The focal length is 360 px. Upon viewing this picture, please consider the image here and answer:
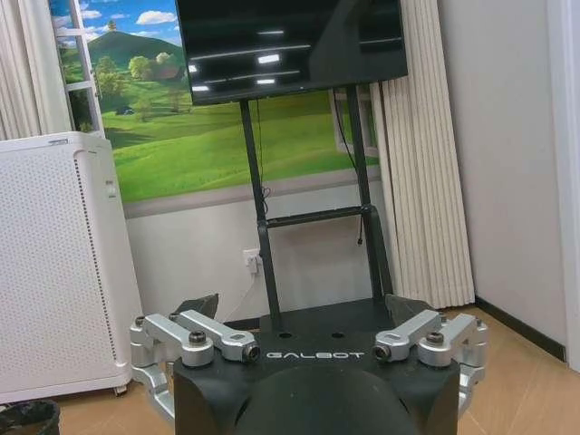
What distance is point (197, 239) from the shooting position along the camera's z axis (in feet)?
6.124

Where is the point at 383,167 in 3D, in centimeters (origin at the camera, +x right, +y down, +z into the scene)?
(46.8, -25.2, 170.0)

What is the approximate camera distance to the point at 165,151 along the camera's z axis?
5.946 ft

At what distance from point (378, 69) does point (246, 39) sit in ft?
1.921

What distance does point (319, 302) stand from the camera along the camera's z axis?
190.9cm

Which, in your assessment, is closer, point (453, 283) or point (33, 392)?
point (33, 392)

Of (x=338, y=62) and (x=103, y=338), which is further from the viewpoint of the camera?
(x=338, y=62)

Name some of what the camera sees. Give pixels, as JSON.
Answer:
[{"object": "trash bin", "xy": [27, 420]}]

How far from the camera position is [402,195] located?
170.1 centimetres

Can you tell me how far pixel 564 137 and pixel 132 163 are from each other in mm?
1803

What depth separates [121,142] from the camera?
1.804m

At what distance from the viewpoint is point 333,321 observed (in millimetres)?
1652

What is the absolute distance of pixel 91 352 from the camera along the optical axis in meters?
1.380

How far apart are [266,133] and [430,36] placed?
2.899 ft

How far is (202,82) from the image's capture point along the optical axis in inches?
59.92

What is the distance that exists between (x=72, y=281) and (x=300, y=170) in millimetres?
1126

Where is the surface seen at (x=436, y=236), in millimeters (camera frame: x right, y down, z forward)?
(730, 80, 1719)

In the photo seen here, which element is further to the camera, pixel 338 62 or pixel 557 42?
pixel 338 62
